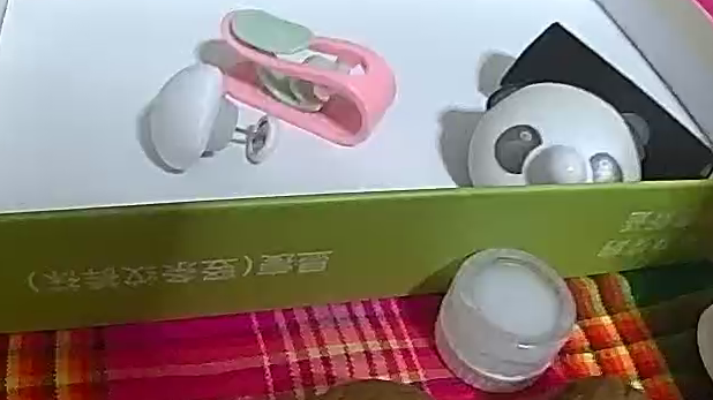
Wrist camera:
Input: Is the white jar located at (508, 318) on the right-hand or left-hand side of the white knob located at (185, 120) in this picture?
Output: right
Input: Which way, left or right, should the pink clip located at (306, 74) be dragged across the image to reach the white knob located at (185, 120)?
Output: left
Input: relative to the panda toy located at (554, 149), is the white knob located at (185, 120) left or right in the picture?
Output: left
